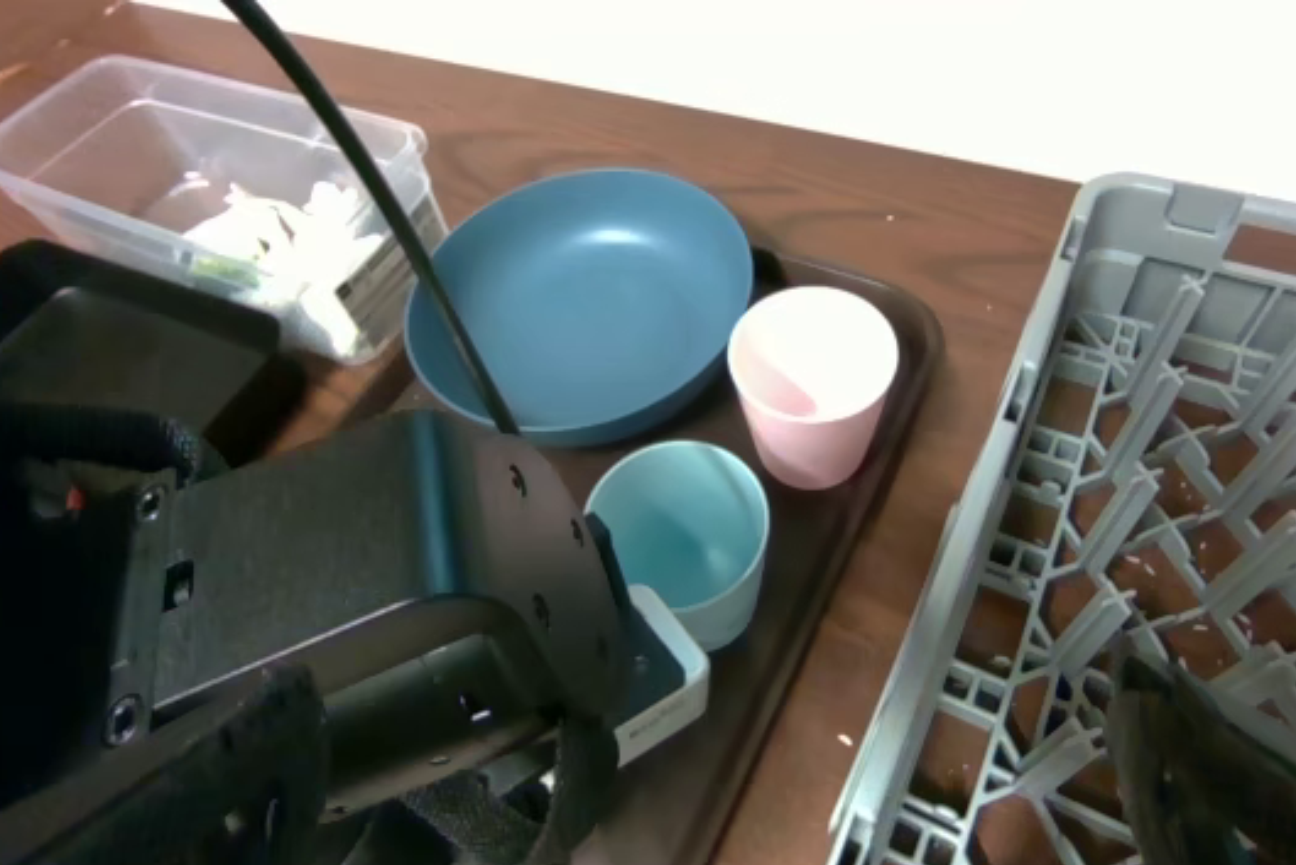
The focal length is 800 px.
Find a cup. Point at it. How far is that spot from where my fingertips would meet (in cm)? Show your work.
Where the fingertips would meet: at (698, 729), depth ≈ 9.5 cm
Cup: at (814, 344), depth ≈ 38.6 cm
Forward = object depth - fingertip depth = 38.6 - 9.5 = 29.1 cm
Right of the fingertips ≈ 5.6 cm
Down from the fingertips ≈ -8.0 cm
Distance = √(forward² + right² + down²) = √(29.1² + 5.6² + (-8.0)²) = 30.7 cm
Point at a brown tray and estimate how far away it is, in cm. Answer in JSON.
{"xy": [655, 836], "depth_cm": 33.2}
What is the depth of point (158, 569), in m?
0.129
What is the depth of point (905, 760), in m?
0.279
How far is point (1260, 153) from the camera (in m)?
0.456
